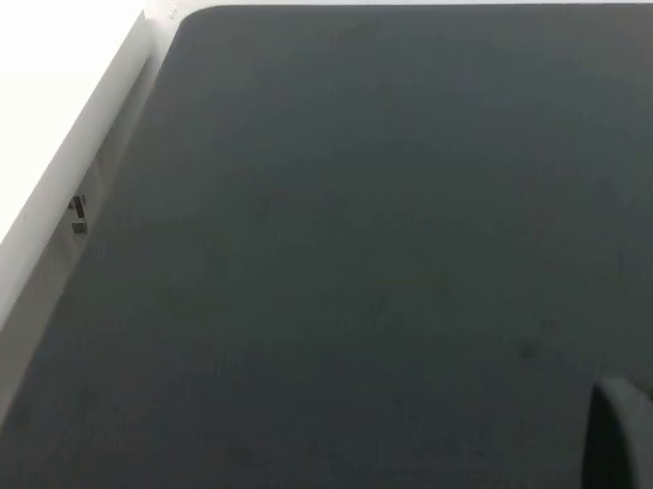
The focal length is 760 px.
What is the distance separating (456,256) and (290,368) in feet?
0.324

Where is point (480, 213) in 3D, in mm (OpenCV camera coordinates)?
(77, -15, 377)

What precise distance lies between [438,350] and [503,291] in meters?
0.046

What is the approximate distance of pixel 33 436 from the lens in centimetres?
30.0

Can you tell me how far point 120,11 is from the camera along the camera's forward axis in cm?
56.2

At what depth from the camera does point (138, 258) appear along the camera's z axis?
14.40 inches

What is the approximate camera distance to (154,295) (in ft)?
1.139

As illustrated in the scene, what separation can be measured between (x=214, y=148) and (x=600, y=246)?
0.700ft

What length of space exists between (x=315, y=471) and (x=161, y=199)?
0.181 meters

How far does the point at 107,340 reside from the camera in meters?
0.329

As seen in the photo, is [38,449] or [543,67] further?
[543,67]

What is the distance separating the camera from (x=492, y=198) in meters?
0.385

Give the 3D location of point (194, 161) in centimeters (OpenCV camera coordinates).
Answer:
(-7.3, -4.6, 42.2)

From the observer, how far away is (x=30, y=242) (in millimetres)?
381

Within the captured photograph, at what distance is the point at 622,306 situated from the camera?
0.325 m

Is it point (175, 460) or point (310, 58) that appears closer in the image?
point (175, 460)

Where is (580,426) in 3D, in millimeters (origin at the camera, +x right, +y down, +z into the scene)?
(96, 69, 289)

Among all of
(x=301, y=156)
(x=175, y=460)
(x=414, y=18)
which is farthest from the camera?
(x=414, y=18)

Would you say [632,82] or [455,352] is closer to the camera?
[455,352]

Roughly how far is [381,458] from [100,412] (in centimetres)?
11.2

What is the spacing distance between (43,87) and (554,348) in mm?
351

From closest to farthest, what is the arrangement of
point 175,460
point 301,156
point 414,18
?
1. point 175,460
2. point 301,156
3. point 414,18

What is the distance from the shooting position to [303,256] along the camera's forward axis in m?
0.361
